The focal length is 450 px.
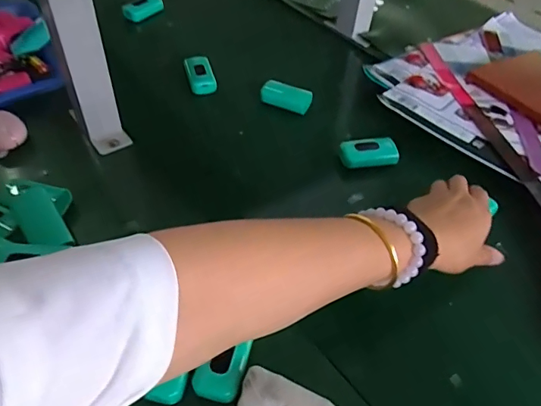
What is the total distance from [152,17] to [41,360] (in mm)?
713

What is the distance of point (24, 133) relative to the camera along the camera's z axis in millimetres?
544

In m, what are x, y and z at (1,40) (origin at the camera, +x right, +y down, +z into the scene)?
(-0.387, -0.233, 0.651)

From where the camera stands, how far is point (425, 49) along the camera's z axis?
27.59 inches

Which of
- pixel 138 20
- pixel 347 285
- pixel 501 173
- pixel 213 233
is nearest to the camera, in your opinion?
pixel 213 233

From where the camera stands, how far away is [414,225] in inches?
13.22

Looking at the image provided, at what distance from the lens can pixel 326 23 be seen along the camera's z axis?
762mm

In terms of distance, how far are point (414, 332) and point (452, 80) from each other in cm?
38.4

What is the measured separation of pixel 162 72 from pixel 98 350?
502 mm

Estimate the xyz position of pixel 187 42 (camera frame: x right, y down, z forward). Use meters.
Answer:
(-0.143, -0.278, 0.784)

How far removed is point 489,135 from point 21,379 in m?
0.557

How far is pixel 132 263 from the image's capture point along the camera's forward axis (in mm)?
219

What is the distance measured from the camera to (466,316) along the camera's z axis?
436 millimetres

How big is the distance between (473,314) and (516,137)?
25.5 centimetres

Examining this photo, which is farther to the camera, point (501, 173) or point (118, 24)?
point (118, 24)

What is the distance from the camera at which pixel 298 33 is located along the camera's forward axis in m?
0.792

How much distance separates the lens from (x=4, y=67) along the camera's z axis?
23.96 inches

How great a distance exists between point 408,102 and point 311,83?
25.5 cm

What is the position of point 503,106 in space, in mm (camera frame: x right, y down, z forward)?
(315, -131, 614)

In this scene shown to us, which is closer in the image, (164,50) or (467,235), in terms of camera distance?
(467,235)

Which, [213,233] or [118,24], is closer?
[213,233]

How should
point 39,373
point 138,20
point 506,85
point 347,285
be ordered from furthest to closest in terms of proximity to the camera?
point 138,20, point 506,85, point 347,285, point 39,373

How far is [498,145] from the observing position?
0.551 metres
